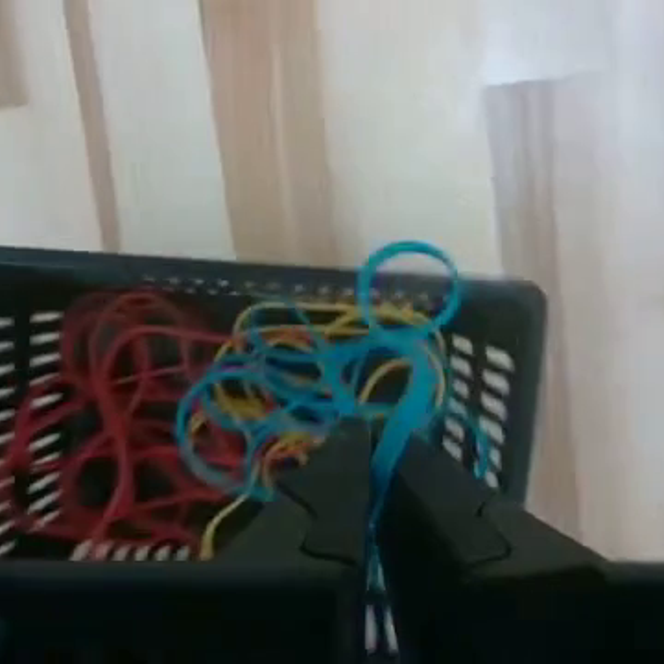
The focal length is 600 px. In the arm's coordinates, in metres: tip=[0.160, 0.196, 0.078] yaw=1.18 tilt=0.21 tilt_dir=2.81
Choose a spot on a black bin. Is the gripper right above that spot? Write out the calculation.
Black bin: pixel (52, 332)
Where the gripper would land: (349, 351)
Gap right in the picture ≈ -0.096 m
Gap up in the picture ≈ 0.006 m
Picture right, in the arm's axes = (cos(yaw), sin(yaw)) = (cos(1.18), sin(1.18)) = (0.381, 0.925)
Picture up, in the arm's axes = (-sin(yaw), cos(yaw)) = (-0.925, 0.381)
Move = gap right · picture right + gap up · picture up = -0.096 · (0.381, 0.925) + 0.006 · (-0.925, 0.381) = (-0.042, -0.087) m
Target = tip + move = (0.160, 0.196) + (-0.042, -0.087) = (0.118, 0.109) m
Length of the move = √((-0.042)² + (-0.087)²) = 0.097 m
Lined up (within 0.02 m)? 0.097 ≥ 0.02, so no
